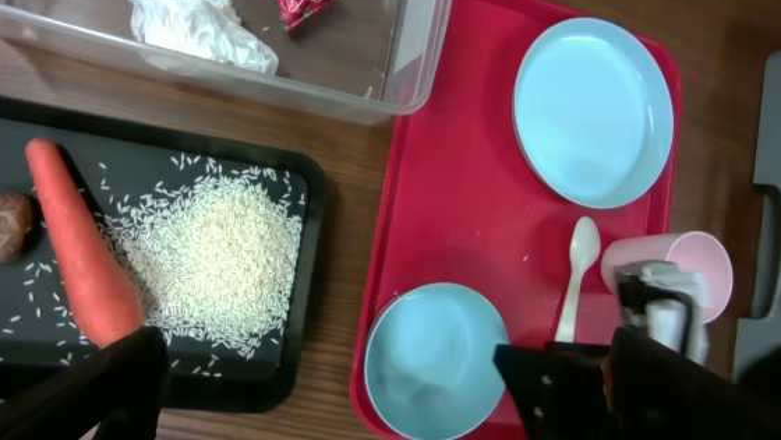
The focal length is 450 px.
[request] Suppose I rotate this shot 90° counterclockwise to make it portrait. Will the white spoon at pixel (x=587, y=238) sit higher or lower in the frame than the carrot at pixel (x=103, y=295)?
[reply] higher
[request] Does moving the carrot at pixel (x=103, y=295) leftward, as the camera sees it, eat into the gap between it and the white spoon at pixel (x=587, y=238)?
[reply] no
